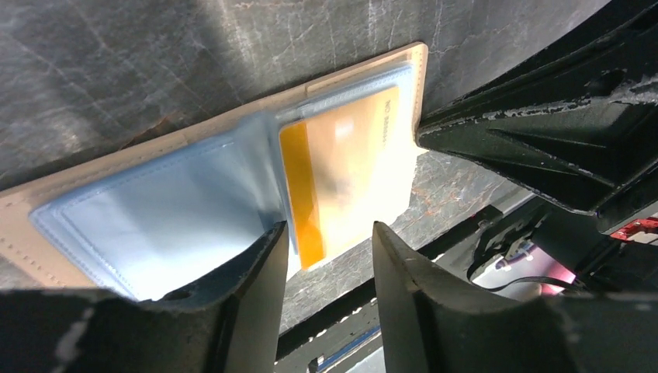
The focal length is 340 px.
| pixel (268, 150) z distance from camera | 12 centimeters |
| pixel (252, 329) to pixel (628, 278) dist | 34 centimeters |
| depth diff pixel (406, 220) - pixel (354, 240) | 3 centimeters |
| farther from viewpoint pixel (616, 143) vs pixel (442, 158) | pixel (442, 158) |
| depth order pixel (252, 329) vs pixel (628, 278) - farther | pixel (628, 278) |
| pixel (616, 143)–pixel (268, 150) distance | 13 centimeters |
